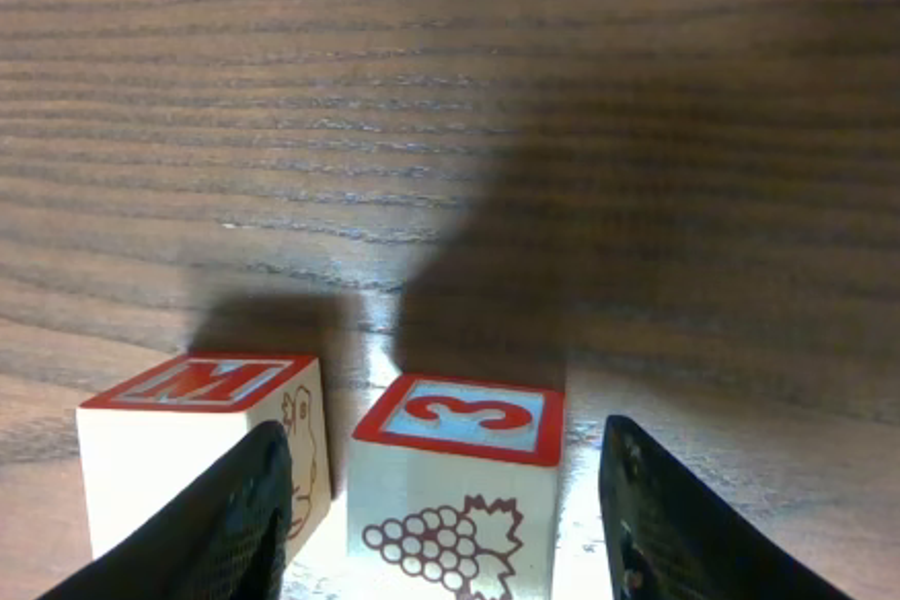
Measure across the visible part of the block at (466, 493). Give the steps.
Real span ≈ 2.9 cm
Endpoints: (349, 485), (558, 500)
Span in the image = √((558 − 349)² + (500 − 485)²) = 210 px
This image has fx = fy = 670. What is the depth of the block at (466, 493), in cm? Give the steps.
Depth = focal length × real span ÷ span in the image = 670 × 2.9 ÷ 210 = 9.3 cm
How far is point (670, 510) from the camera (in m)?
0.07
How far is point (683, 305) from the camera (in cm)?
10.9
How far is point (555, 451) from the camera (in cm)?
9.3
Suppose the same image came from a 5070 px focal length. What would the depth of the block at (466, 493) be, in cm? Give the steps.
Depth = focal length × real span ÷ span in the image = 5070 × 2.9 ÷ 210 = 70.0 cm
